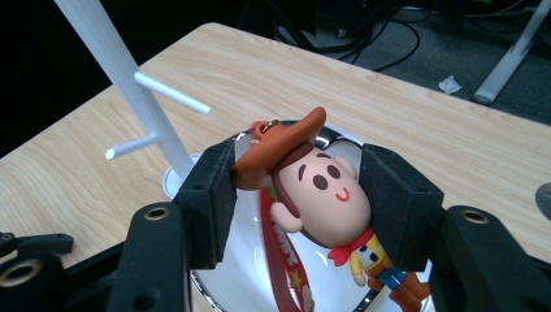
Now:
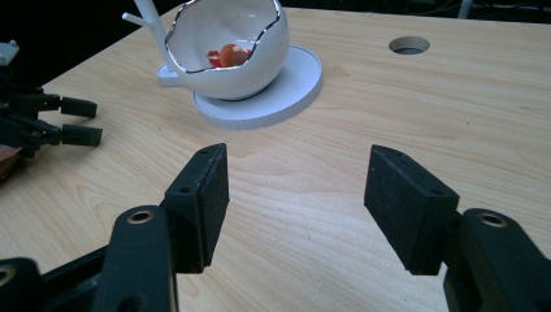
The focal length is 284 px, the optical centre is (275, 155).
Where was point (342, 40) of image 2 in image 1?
[450, 166]
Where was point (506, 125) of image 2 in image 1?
out of view
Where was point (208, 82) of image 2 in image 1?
out of view
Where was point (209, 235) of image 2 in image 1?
on the gripper
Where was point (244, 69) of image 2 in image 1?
out of view
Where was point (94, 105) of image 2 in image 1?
[68, 242]
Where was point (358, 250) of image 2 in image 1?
out of view
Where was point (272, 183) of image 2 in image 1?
out of view
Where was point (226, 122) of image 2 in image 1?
out of view
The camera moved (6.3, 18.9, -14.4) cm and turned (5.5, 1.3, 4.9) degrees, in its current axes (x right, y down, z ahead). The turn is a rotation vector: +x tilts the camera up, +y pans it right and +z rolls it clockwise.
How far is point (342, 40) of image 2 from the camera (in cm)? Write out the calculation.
Match in image 1: (450, 166)
Lens distortion: small
With the camera's turn undone = (450, 166) rotated by (-5.5, -1.3, -4.9) degrees = (444, 178)
Disparity in y = 178 - 40 = 138 px
Pixels from centre = 178 - 155 = 23 px
Depth = (focal length * move down - pixels from centre * move ahead) / disparity = (284 * 18.9 - 23 * (-14.4)) / 138 = (5367.6 - (-331.2)) / 138 = 5698.8 / 138 = 41.3 cm
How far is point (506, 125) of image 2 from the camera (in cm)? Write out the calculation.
Match in image 1: out of view, so can't triangulate
Estimated depth ~ 25.3 cm
